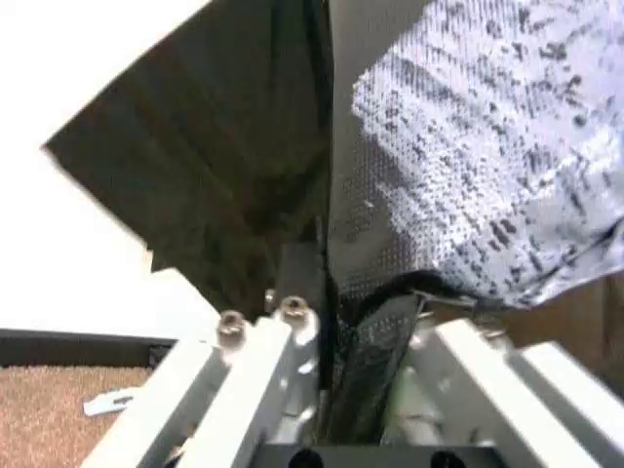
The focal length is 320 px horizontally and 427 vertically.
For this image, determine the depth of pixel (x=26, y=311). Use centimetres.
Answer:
It's about 41.8 cm away.
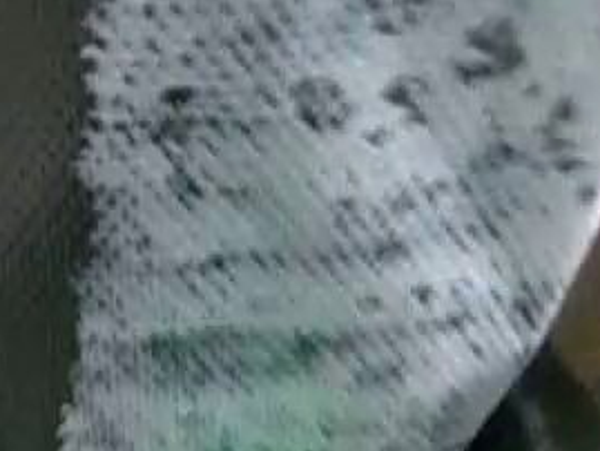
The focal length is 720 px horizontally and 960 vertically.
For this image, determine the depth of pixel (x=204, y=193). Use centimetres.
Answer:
It's about 8.1 cm away.
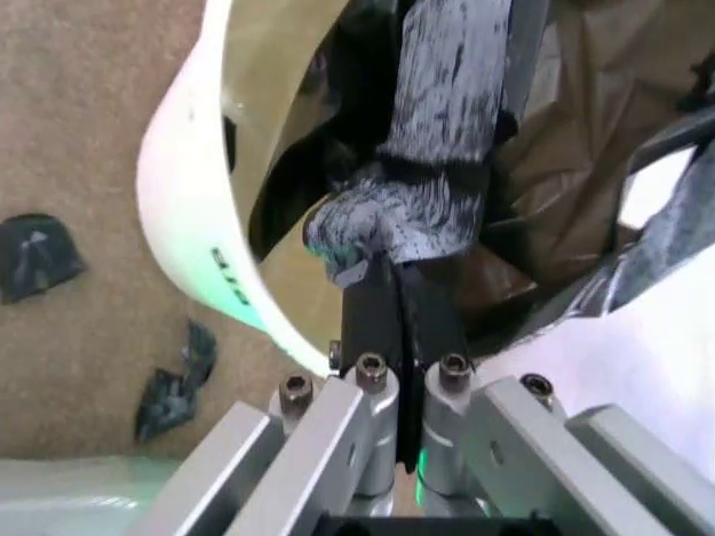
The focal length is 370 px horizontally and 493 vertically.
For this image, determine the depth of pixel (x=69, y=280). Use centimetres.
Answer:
It's about 33.4 cm away.
